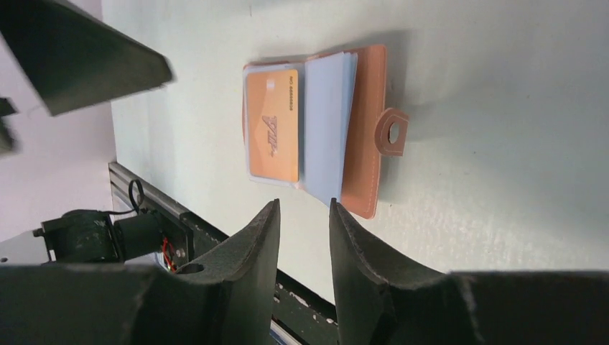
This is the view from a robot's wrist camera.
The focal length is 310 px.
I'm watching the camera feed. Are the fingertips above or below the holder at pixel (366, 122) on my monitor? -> below
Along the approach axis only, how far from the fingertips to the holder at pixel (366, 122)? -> 60 mm
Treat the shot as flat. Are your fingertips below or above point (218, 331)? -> above
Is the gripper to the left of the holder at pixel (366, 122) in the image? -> yes
